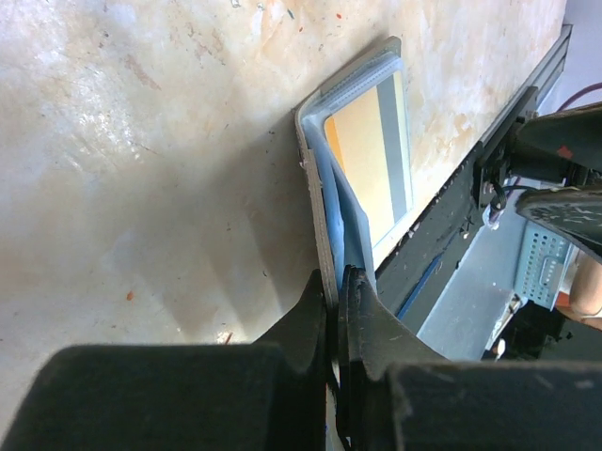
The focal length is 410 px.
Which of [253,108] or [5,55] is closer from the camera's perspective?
[5,55]

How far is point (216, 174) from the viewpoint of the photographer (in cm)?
14.2

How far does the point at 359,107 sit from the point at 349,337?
123 millimetres

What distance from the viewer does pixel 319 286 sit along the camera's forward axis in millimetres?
124

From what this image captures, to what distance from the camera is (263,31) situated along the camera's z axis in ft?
0.459

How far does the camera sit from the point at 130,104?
11.3 cm

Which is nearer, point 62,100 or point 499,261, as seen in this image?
point 62,100

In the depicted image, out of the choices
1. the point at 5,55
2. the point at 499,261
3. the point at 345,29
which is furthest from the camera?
the point at 499,261

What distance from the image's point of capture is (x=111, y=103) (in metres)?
0.109

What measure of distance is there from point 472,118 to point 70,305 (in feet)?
1.079

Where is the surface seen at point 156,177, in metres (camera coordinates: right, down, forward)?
(-0.042, -0.014, 0.125)

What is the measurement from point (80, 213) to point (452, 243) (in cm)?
33.4

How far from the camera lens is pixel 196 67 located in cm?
12.4

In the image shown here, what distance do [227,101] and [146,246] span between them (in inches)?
2.10

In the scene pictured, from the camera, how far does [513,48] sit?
1.248 feet

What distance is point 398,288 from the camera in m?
0.306

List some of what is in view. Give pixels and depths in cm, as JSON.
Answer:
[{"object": "bluish sleeves", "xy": [349, 220], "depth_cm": 12.8}]

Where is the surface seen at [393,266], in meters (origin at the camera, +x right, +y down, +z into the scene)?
(0.067, 0.029, 0.288)
